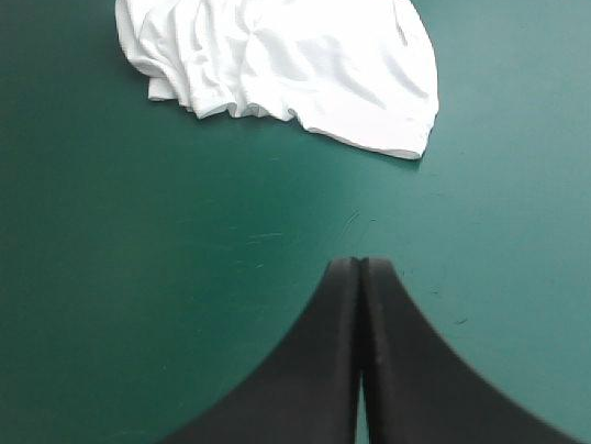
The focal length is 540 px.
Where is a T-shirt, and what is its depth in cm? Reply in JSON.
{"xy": [297, 48], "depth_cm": 51.6}
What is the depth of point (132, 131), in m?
0.437
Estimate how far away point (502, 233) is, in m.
0.375
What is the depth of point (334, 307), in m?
0.095
